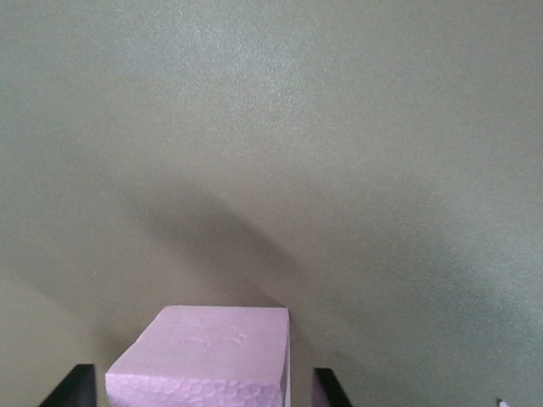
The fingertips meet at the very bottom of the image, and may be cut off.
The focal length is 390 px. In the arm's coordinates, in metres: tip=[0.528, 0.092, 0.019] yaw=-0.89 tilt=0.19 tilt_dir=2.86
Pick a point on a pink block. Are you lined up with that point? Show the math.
Pink block: at (205, 387)
Where the gripper would land: (204, 387)
Offset right in the image ≈ 0.009 m
Offset up in the image ≈ 0.026 m
Image right, in the arm's axes = (cos(yaw), sin(yaw)) = (cos(-0.89), sin(-0.89)) = (0.629, -0.777)
Image up, in the arm's axes = (-sin(yaw), cos(yaw)) = (0.777, 0.629)
Move = offset right × image right + offset up × image up = 0.009 × (0.629, -0.777) + 0.026 × (0.777, 0.629) = (0.026, 0.009) m
Goal = tip + move = (0.528, 0.092) + (0.026, 0.009) = (0.554, 0.101) m
Distance to move = √(0.026² + 0.009²) = 0.028 m
Lined up (within 0.02 m)? 0.028 ≥ 0.02, so no
